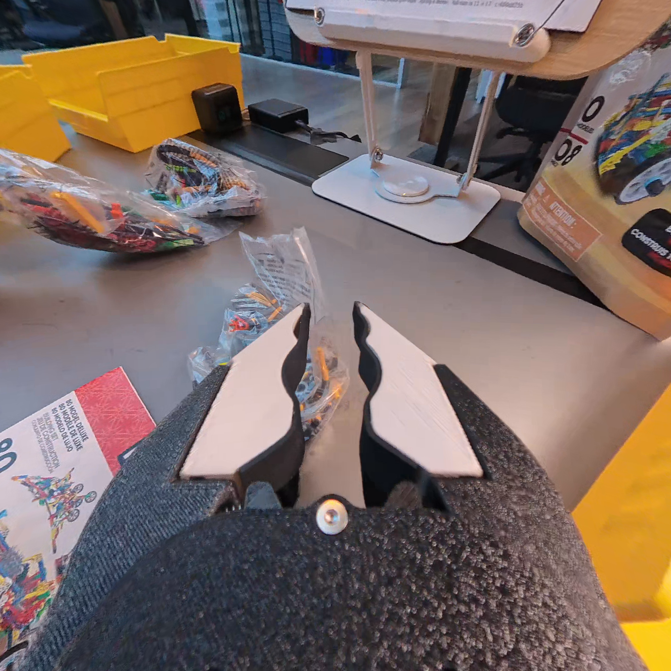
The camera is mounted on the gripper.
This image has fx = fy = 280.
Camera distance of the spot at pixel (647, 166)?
Somewhere near 22.1 cm.
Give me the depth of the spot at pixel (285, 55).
It's about 407.6 cm away.
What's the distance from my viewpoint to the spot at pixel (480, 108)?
Roughly 282.3 cm from the viewpoint.
